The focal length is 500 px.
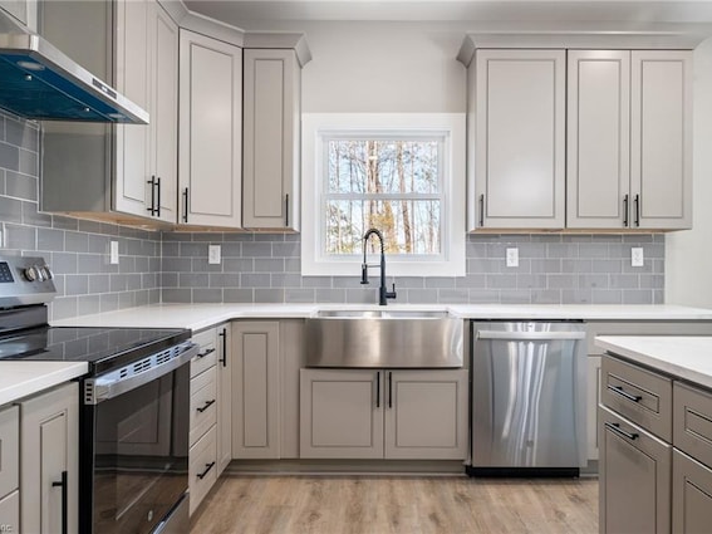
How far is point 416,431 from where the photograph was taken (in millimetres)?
2770

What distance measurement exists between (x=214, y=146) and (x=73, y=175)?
3.07 feet

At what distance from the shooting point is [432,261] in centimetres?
340

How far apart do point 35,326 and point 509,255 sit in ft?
8.77

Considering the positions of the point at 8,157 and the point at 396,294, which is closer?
the point at 8,157

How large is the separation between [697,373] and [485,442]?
171 cm

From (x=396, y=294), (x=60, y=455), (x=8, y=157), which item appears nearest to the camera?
(x=60, y=455)

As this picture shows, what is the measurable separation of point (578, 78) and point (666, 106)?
57 centimetres

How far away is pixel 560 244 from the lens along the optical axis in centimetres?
332

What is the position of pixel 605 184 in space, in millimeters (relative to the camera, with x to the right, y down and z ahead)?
(1521, -504, 2986)

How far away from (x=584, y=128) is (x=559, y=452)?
190cm

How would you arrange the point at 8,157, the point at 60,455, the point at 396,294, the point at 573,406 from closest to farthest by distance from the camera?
the point at 60,455, the point at 8,157, the point at 573,406, the point at 396,294

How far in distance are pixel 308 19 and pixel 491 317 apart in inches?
90.2

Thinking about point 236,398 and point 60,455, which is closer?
point 60,455

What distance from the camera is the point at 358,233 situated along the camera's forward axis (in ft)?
11.4

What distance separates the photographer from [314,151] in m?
3.35

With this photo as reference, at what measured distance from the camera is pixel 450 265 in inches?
132

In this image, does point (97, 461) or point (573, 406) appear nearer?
point (97, 461)

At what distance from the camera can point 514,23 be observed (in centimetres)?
331

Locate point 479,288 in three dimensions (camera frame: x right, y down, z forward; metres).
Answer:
(0.83, 0.14, 3.35)

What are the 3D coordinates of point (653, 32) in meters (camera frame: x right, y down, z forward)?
(1.93, -1.52, 3.18)

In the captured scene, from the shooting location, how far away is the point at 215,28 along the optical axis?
9.53ft

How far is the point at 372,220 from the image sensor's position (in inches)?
136
